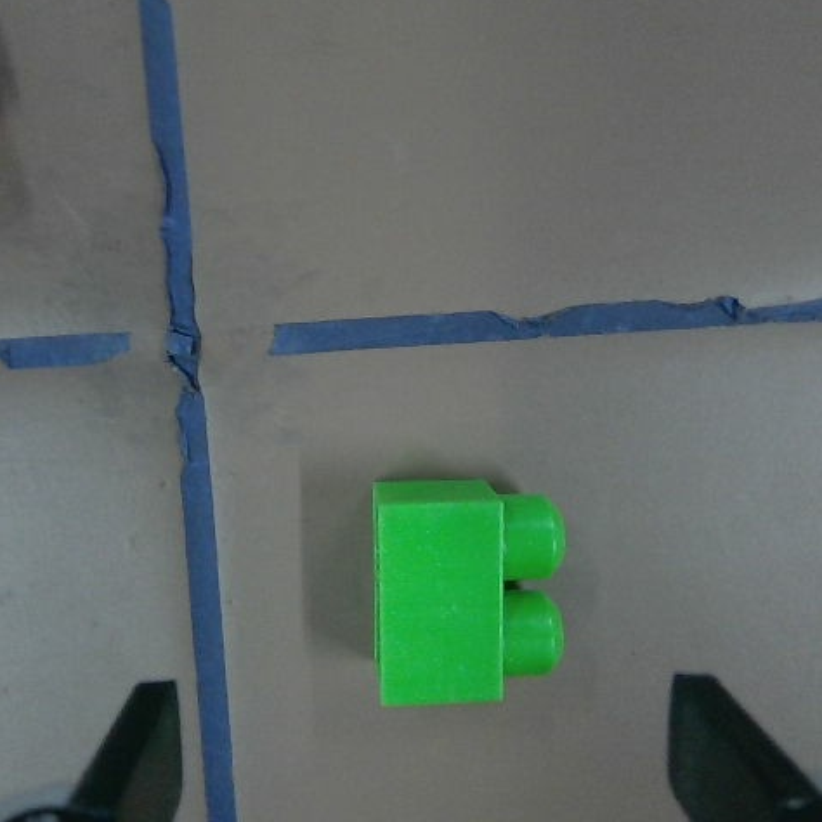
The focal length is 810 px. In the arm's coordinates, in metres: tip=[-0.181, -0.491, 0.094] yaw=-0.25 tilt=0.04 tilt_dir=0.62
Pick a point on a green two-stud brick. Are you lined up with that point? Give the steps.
Green two-stud brick: at (444, 590)
Spot straight below the gripper: (395, 579)
Error right in the image: about 0.016 m
Error up in the image: about -0.004 m
Image right, in the arm's axes = (cos(yaw), sin(yaw)) = (cos(-0.25), sin(-0.25)) = (0.969, -0.247)
Image up, in the arm's axes = (-sin(yaw), cos(yaw)) = (0.247, 0.969)
Move = error right * image right + error up * image up = 0.016 * (0.969, -0.247) + (-0.004) * (0.247, 0.969) = (0.015, -0.008) m
Target = tip + move = (-0.181, -0.491) + (0.015, -0.008) = (-0.166, -0.499) m
Distance to move = sqrt(0.015^2 + (-0.008)^2) = 0.017 m
Lined up (within 0.02 m)? 0.017 < 0.02, so yes
